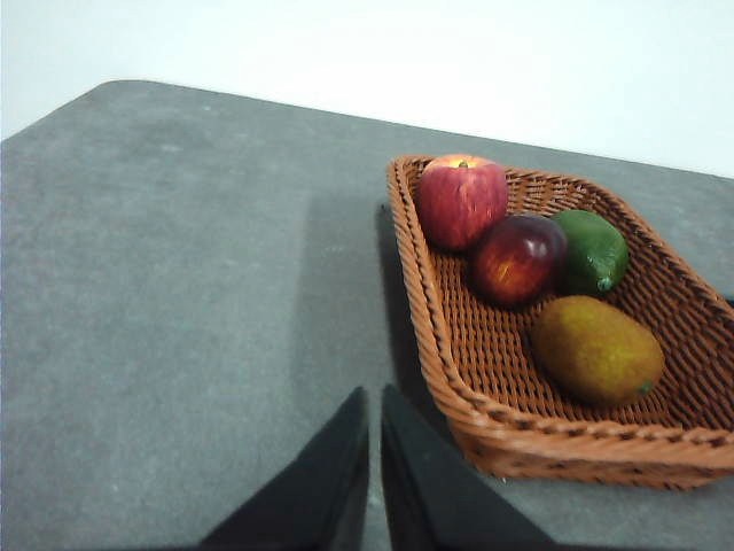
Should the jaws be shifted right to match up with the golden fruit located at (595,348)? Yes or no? Yes
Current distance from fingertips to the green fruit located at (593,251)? About 27.9 centimetres straight-line.
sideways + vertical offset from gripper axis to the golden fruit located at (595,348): To center the golden fruit located at (595,348) on the tool axis, the gripper moves 11.0 centimetres to the right and 5.5 centimetres down.
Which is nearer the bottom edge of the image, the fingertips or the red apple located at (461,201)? The fingertips are closer to the bottom edge than the red apple located at (461,201).
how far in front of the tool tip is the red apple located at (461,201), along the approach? 26.2 centimetres along the approach axis.
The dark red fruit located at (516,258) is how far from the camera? I'd estimate 33.0 centimetres.
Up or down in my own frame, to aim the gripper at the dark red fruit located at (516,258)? The gripper should go down.
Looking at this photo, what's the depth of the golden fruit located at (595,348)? Looks like 26.4 centimetres.
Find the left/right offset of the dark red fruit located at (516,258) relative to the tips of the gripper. Something like 8.8 centimetres to the right.
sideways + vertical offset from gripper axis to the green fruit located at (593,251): Shift 14.7 centimetres to the right and 3.8 centimetres down.
